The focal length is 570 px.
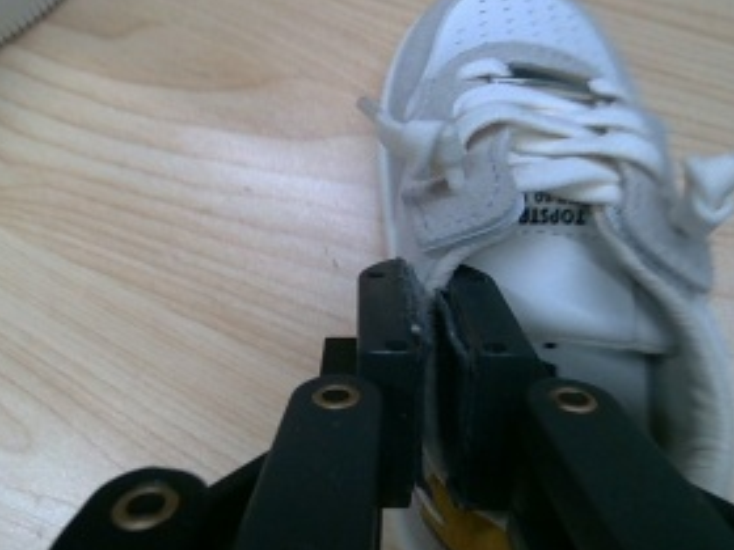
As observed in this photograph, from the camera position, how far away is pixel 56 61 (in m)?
0.191

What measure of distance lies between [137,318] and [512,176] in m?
0.107

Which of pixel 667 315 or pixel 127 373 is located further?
pixel 127 373

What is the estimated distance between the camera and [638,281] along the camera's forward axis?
11.1 centimetres

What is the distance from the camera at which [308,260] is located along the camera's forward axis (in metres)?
0.163

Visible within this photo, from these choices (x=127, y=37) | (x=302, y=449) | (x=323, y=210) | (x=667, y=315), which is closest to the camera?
(x=302, y=449)

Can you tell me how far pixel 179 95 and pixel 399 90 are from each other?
7.3 centimetres

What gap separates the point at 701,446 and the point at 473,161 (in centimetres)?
7.1

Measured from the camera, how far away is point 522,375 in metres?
0.077

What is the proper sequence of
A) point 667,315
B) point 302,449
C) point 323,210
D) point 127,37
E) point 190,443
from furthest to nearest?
point 127,37 → point 323,210 → point 190,443 → point 667,315 → point 302,449

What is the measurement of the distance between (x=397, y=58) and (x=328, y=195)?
0.154 feet

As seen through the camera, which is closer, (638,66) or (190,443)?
(190,443)

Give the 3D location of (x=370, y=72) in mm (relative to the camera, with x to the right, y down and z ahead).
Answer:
(1, -66, 186)

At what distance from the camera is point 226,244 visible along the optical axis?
0.543 ft

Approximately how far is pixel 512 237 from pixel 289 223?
73 millimetres

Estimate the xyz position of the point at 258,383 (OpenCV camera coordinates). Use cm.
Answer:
(-2.9, 2.9, 15.1)

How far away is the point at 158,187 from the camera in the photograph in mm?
173

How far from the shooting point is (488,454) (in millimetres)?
79

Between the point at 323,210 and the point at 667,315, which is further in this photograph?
the point at 323,210

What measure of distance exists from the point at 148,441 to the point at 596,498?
0.406ft

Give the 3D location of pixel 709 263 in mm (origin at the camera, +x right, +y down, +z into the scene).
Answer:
(69, -2, 114)

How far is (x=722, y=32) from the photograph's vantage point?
0.188 m

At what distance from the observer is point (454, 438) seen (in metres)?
0.084
